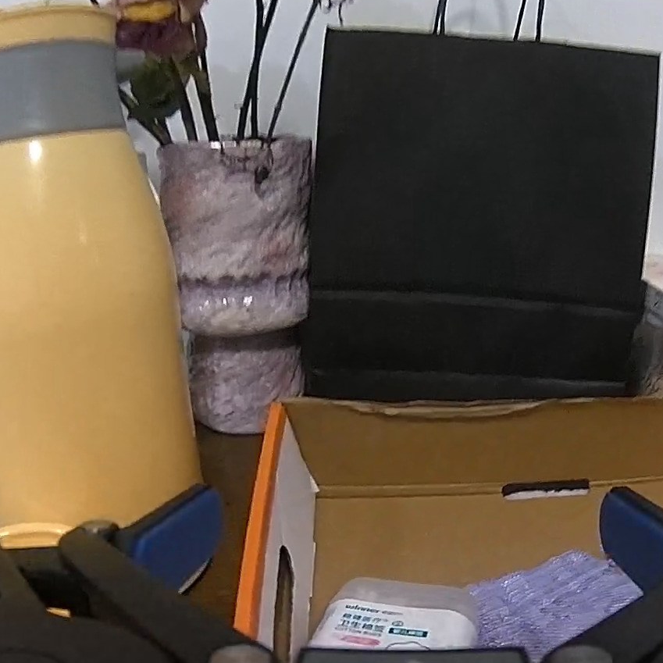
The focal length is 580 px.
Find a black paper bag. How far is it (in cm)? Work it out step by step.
Location: (484, 219)
Opposite edges: (310, 206), (647, 231)
Size in pixels = sqrt((647 - 310)^2 + (231 - 206)^2) = 338 px
Real size ≈ 25.2 cm
Distance = focal length * real size / size in pixels = 580 * 25.2 / 338 = 43.2 cm
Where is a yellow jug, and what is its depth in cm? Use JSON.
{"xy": [61, 297], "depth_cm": 21.5}
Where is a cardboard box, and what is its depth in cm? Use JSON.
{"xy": [570, 436], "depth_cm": 33.8}
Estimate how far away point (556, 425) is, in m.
0.332
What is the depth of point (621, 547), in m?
0.124
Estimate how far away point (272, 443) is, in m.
0.273
